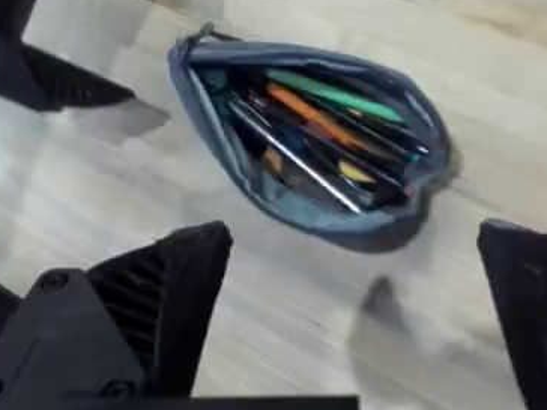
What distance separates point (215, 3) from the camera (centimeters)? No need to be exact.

51 cm

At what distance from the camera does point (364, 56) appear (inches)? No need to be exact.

18 in

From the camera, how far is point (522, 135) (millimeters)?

399 mm

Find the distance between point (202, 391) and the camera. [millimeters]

450 mm

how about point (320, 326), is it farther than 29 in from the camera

No

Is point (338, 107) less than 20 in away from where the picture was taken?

Yes

